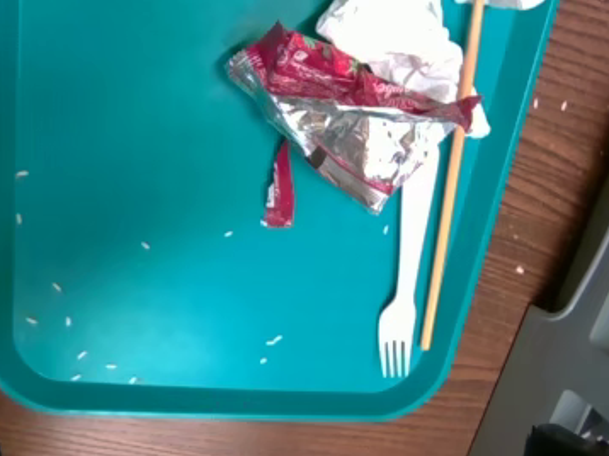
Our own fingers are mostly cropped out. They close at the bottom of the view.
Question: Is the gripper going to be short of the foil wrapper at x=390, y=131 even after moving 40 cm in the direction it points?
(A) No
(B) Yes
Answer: (A) No

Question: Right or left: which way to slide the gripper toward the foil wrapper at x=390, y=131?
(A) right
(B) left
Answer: (A) right

